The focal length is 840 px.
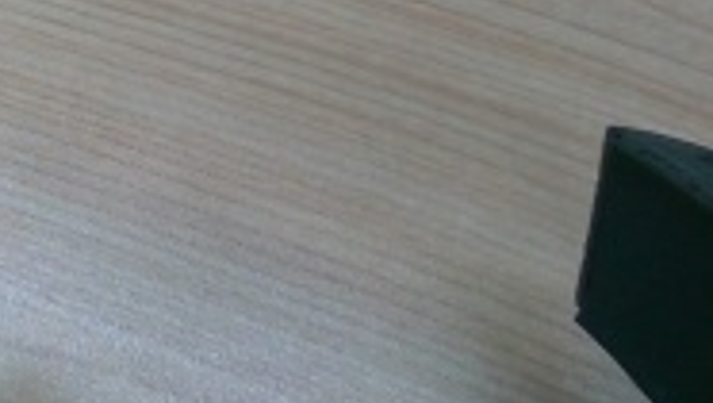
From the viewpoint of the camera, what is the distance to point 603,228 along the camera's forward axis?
9.9 cm

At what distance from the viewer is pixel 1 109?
5.23 inches

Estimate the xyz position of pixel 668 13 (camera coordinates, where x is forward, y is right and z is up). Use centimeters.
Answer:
(15.4, 5.2, 3.3)

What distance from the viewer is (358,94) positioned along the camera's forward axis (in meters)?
0.141

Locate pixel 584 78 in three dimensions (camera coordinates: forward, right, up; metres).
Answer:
(0.146, 0.036, 0.021)

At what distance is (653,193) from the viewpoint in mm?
91

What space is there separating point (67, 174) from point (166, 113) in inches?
0.77

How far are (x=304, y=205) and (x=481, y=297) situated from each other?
0.029m

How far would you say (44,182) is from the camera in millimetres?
128

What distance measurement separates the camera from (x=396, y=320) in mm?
125

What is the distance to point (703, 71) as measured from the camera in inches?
5.86

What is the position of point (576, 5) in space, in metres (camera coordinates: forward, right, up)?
(0.153, 0.037, 0.034)

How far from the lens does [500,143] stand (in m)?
0.139

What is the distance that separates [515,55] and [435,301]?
4.7 cm

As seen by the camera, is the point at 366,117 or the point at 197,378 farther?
the point at 366,117

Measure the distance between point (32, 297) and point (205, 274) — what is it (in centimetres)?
2.6

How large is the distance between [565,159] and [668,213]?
5.1 cm

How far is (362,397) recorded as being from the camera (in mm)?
120

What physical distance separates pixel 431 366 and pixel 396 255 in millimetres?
17
